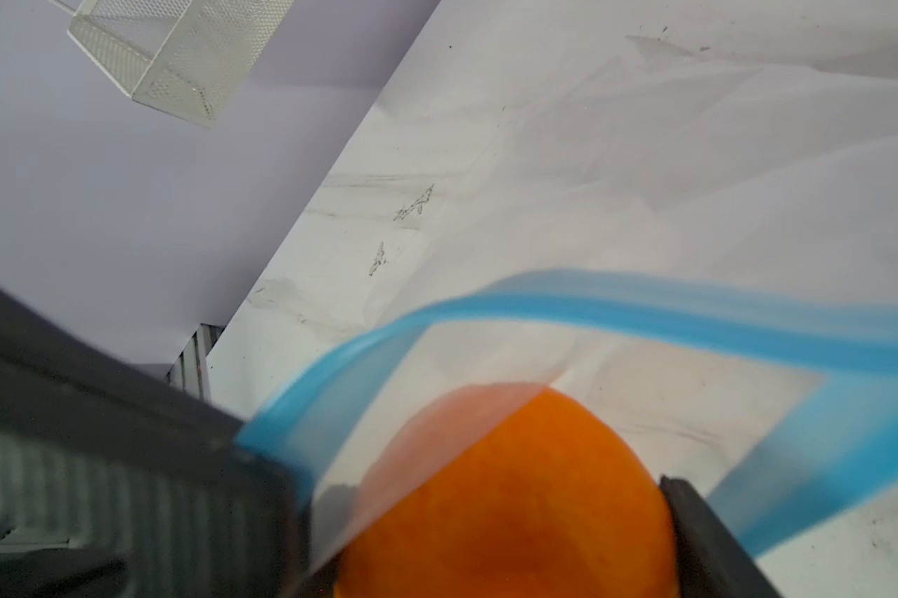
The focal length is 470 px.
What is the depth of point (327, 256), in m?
0.457
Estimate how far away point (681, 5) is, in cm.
30.0
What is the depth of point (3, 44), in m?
0.386
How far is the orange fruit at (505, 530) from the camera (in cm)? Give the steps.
Real size ≈ 5.1 cm
Edge pixels: (364, 530), (673, 530)
Size in the image = 673 - 364 = 309 px
Distance from the camera = focal length × real size / size in the image = 470 × 5.1 / 309 = 7.8 cm
